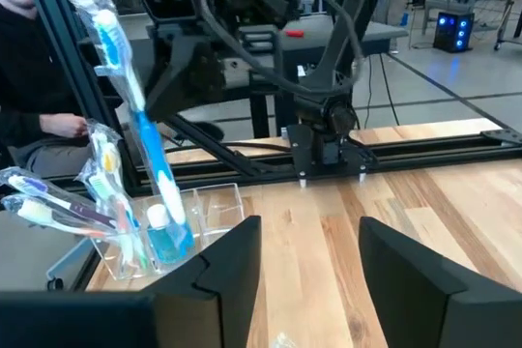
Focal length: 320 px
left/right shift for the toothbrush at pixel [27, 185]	262 mm to the left
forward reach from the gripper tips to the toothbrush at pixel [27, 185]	190 mm
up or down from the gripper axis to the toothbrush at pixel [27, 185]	down
